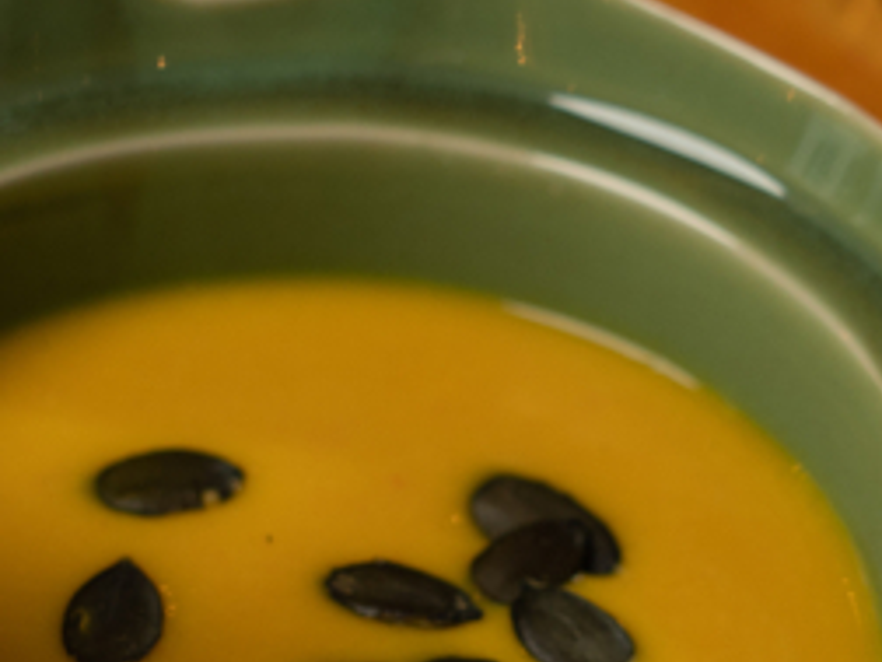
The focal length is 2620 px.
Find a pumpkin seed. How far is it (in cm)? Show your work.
Position in the image: (400, 597)
Opposite edges: (327, 579), (477, 611)
Apparent size = sqrt((477 - 327)^2 + (611 - 579)^2) = 153 px
Physical size: about 1.4 cm
Depth = focal length * physical size / apparent size = 2620 * 1.4 / 153 = 24.0 cm
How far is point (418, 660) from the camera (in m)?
0.23
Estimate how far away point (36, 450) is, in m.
0.24
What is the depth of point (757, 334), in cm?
25.0
